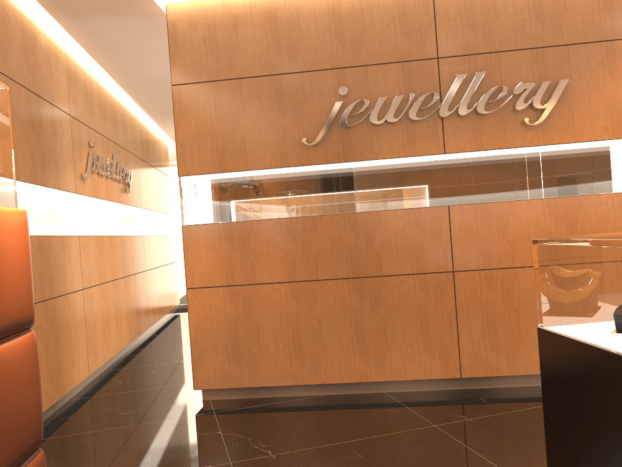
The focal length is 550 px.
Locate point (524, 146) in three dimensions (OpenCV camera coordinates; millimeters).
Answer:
(1639, -667, 4222)

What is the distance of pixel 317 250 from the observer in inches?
173

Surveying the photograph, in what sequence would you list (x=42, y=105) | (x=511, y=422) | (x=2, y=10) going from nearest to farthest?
(x=511, y=422)
(x=2, y=10)
(x=42, y=105)

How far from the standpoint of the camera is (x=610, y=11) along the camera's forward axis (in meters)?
4.15

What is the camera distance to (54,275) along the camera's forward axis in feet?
15.0

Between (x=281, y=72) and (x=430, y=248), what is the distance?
1832 millimetres

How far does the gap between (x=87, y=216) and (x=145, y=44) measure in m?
1.82

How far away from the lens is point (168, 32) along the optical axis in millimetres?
4506

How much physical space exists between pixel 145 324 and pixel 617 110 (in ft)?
20.7

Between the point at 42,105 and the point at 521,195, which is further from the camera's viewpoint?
the point at 42,105

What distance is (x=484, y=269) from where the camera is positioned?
14.0 feet

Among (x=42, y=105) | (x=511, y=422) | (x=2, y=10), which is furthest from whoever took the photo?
(x=42, y=105)

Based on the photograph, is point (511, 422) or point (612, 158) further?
point (612, 158)

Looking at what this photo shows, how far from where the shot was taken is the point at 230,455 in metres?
3.36

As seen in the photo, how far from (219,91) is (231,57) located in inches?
11.4

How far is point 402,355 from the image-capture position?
14.2 ft

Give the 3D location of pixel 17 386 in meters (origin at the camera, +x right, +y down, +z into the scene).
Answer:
(-1.08, 0.56, 2.03)

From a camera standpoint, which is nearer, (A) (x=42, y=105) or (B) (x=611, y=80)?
(B) (x=611, y=80)

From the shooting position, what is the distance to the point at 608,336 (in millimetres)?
1852

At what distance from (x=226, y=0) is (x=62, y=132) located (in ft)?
6.36

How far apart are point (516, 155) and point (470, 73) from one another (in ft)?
2.38

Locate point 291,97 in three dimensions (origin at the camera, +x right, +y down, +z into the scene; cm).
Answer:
(-15, -109, 440)

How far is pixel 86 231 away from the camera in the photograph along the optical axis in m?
5.50
